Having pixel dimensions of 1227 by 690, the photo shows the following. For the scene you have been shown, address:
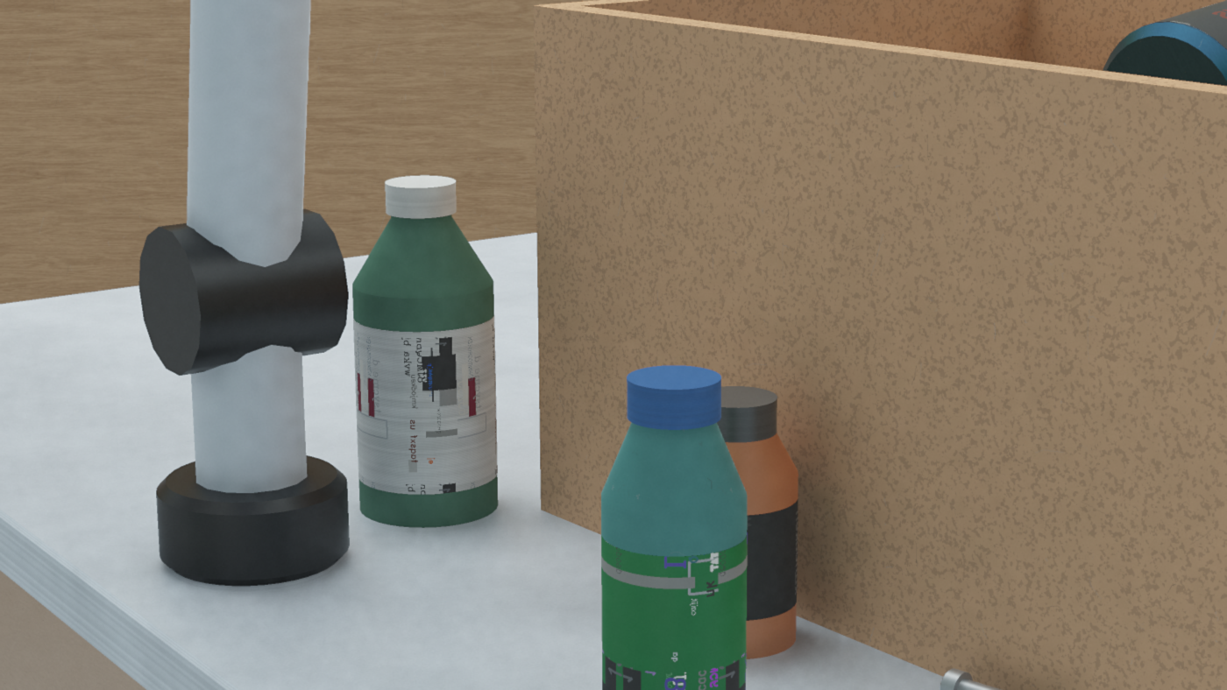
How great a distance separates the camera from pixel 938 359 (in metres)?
0.796

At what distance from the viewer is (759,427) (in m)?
0.824

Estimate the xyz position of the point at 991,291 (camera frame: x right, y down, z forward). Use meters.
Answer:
(0.127, -0.018, 0.771)

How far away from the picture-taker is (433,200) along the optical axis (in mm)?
966

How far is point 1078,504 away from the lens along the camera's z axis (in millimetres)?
754

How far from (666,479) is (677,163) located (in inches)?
8.31

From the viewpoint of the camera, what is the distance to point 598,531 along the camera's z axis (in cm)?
97.4

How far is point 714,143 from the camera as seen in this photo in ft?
2.866

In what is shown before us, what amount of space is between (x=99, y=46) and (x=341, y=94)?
422mm

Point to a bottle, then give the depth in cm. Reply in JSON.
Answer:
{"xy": [425, 366], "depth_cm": 96.6}

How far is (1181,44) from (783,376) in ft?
0.616

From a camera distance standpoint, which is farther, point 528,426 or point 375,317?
point 528,426

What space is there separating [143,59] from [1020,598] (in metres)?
3.351

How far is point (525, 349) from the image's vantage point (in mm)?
1285

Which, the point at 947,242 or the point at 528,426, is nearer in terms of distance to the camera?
the point at 947,242

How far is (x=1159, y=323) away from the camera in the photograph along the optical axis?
2.348 feet

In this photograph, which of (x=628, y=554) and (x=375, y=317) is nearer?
(x=628, y=554)

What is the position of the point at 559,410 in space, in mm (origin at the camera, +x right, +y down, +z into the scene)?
(-23, 28, 983)
